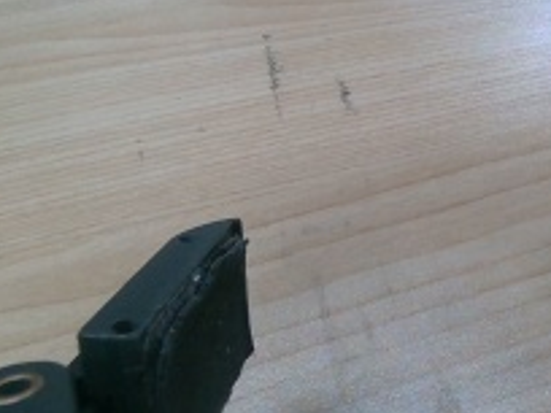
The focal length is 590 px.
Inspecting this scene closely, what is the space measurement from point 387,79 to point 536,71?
0.048 meters

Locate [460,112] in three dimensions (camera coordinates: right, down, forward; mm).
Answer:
(56, -29, 172)

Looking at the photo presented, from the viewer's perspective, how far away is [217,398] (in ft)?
0.285

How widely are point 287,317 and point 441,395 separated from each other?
0.041m

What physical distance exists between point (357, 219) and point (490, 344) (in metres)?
0.048

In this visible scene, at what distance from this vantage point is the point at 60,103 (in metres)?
0.207

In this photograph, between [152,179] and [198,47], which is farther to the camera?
[198,47]

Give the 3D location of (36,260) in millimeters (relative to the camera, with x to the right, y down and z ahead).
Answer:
(-62, 14, 169)

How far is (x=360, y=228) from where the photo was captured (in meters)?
0.153

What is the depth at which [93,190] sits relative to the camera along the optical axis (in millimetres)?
181

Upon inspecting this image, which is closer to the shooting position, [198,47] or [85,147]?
[85,147]

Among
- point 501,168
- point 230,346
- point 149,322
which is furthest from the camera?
point 501,168

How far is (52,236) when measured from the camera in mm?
173

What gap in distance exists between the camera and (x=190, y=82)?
203 mm

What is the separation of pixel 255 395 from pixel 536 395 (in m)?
0.062

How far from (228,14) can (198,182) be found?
0.080 meters

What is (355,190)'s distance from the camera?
0.530 ft

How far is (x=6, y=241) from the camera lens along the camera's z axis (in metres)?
0.175

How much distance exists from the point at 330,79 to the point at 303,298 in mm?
80

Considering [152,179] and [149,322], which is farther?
[152,179]

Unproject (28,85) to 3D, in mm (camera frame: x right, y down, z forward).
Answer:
(-81, -41, 217)

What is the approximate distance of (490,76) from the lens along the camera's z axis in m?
0.179

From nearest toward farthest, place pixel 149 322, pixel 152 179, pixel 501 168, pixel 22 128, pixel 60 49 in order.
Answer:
pixel 149 322 → pixel 501 168 → pixel 152 179 → pixel 22 128 → pixel 60 49
